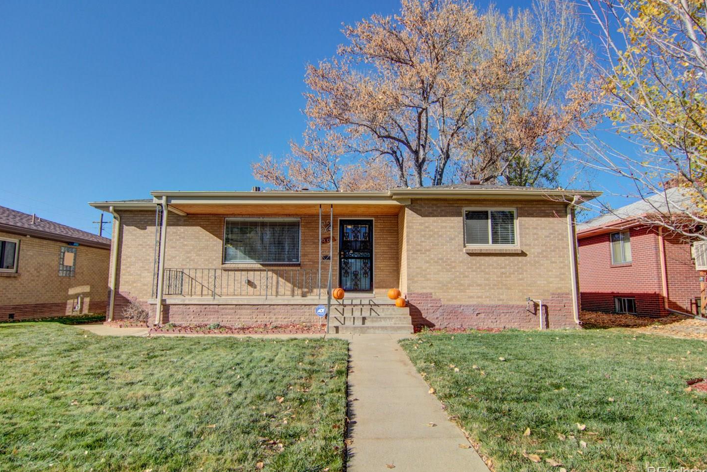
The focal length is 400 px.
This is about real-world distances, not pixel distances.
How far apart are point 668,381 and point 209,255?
1039cm

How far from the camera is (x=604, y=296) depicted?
1498 cm

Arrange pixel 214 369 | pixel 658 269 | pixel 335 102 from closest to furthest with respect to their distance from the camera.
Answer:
1. pixel 214 369
2. pixel 658 269
3. pixel 335 102

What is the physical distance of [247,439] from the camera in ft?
10.4

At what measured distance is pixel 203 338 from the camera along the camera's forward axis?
805 cm

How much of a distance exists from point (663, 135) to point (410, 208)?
6.00 metres

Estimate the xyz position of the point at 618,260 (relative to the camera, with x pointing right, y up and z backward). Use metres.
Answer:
(9.39, -0.86, -14.36)

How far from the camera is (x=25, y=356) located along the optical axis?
5872mm

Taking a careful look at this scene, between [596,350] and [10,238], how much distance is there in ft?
51.2

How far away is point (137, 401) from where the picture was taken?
13.3 ft

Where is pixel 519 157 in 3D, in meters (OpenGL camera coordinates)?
(7.75, 3.68, -18.94)

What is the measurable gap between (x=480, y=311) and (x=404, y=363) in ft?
14.4

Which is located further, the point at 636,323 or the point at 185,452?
the point at 636,323

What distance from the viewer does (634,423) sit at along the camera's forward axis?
11.5 ft

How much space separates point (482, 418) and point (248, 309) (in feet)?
24.5

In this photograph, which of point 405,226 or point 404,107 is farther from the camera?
point 404,107

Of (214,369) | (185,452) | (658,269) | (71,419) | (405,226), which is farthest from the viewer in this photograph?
(658,269)

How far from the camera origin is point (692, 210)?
5106 mm

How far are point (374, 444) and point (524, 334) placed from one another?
633 cm

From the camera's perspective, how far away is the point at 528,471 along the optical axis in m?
2.70

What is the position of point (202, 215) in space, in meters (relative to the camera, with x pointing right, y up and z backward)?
(-4.39, 0.61, -11.73)

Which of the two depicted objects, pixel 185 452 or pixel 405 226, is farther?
pixel 405 226

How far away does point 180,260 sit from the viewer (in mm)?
11447
